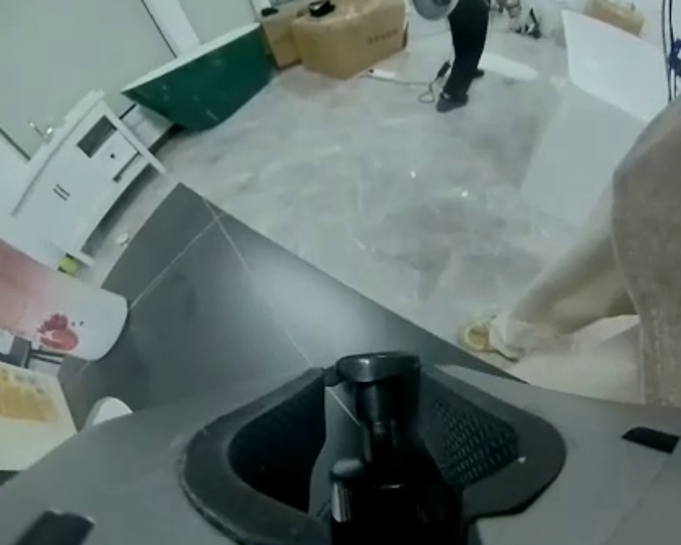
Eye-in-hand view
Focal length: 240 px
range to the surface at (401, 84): 147 cm
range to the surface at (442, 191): 106 cm
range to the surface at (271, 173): 139 cm
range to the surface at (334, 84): 166 cm
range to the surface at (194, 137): 185 cm
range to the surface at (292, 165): 137 cm
